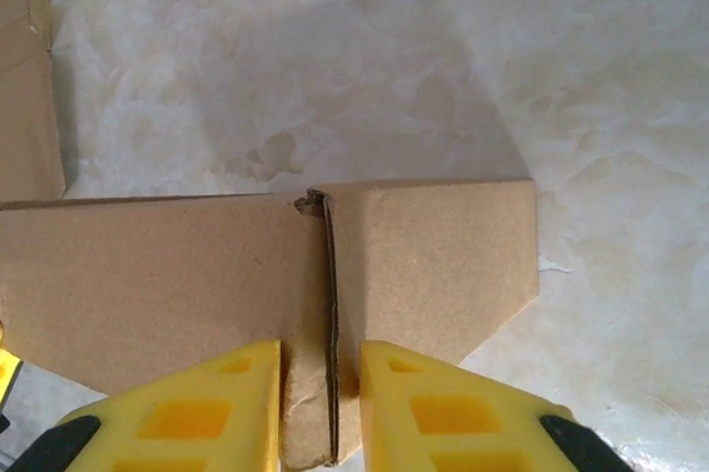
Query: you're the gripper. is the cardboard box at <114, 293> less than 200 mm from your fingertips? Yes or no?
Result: yes
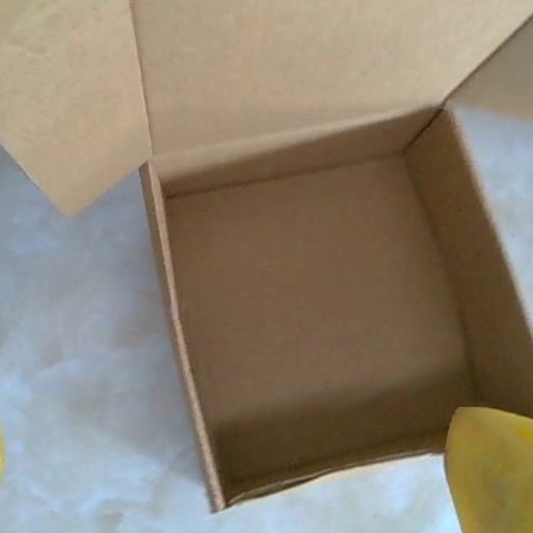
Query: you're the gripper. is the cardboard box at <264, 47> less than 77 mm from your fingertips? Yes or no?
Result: no
